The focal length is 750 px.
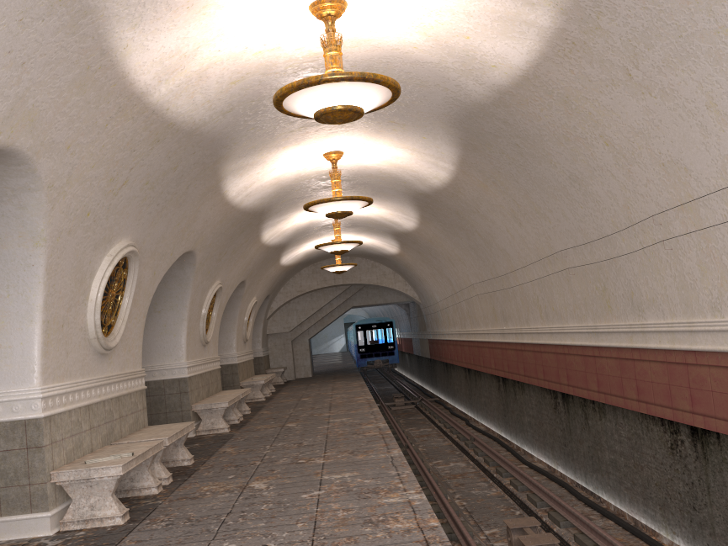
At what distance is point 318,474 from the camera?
25.3ft

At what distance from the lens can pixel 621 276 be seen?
7.76 meters

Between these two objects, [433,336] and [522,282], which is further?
[433,336]

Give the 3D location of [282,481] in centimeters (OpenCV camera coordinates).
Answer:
(-82, 210, 748)

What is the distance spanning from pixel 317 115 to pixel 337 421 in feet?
24.6

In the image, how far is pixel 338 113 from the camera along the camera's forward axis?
5736 millimetres

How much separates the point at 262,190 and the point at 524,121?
5134 mm

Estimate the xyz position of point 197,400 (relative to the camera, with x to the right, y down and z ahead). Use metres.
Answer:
(-2.87, 2.19, 12.81)

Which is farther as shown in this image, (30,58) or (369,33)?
(369,33)

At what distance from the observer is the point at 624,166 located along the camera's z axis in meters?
6.58

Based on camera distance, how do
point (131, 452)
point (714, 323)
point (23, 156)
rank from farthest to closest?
point (131, 452) > point (714, 323) > point (23, 156)

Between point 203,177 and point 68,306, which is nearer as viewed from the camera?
point 68,306

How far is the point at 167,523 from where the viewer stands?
6143mm

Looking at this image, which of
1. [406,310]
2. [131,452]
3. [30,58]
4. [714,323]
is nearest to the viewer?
[30,58]

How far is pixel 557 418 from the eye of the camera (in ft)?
36.8

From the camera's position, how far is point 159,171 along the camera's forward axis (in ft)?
25.0

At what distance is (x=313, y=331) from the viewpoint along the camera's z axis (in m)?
27.3

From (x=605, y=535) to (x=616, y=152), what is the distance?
3705 millimetres

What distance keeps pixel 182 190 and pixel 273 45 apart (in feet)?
9.16

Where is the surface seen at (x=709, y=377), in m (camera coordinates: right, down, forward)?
(2.88, 0.87, 6.24)

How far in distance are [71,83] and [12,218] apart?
1.38m

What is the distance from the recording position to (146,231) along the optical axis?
27.8 feet

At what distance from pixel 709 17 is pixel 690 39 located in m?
0.28
